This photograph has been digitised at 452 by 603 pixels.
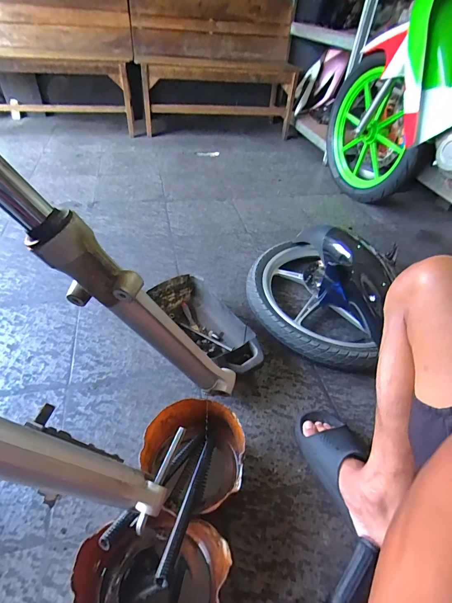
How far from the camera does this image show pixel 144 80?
1.806m

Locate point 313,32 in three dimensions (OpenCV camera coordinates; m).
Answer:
(0.524, -1.617, 1.952)

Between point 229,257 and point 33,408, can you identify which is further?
point 229,257

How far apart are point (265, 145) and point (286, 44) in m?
0.723

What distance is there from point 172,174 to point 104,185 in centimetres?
35.0

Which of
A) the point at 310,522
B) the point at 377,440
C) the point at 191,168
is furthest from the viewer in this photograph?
the point at 191,168

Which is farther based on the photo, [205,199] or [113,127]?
[113,127]

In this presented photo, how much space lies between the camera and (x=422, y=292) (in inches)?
17.78

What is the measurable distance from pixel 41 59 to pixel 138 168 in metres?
0.712

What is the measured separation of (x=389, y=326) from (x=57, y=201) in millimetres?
1353

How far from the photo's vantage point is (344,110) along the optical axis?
1.566 metres

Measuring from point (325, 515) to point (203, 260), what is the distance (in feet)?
2.614

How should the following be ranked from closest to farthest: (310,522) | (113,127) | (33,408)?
(310,522), (33,408), (113,127)

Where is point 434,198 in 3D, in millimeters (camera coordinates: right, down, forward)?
(1011, -500, 1578)

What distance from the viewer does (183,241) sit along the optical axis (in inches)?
47.53

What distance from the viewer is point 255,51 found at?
2.198 metres

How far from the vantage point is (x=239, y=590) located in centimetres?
51.2

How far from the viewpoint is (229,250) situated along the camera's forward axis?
3.857 feet

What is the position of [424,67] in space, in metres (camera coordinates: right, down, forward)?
(0.740, -0.874, 1.214)

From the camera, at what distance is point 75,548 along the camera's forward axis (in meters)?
0.532

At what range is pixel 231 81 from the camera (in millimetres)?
1954

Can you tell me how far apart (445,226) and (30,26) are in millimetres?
2331

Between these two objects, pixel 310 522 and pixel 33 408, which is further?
pixel 33 408
